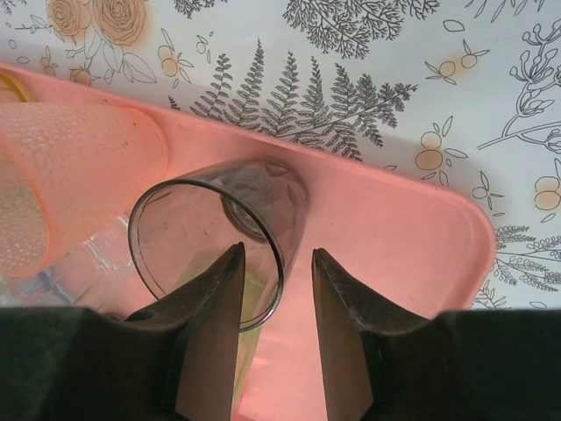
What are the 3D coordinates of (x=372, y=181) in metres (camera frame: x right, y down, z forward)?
(0.049, -0.015, 0.186)

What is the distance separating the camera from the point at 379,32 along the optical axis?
0.527 feet

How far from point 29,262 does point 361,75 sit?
0.179 m

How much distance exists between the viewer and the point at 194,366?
0.063 m

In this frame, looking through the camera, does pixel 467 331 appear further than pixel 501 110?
No

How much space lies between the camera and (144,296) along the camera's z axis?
28.9 centimetres

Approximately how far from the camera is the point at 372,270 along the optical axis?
0.208 meters

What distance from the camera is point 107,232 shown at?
0.894 feet

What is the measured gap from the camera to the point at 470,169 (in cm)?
17.0

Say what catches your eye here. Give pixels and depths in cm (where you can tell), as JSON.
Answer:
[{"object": "tray", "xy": [394, 228], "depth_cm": 19.3}, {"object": "smoky glass", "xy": [210, 224]}]

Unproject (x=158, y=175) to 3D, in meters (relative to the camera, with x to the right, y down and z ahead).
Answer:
(-0.079, -0.021, 0.219)

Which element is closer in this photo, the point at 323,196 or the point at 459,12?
the point at 459,12

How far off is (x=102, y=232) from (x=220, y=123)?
0.487 feet

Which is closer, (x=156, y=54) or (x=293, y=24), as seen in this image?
(x=293, y=24)

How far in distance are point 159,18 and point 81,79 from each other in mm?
74

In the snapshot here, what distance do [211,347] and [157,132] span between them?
0.553 ft

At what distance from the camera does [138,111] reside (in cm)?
21.2

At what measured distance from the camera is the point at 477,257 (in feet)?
0.592
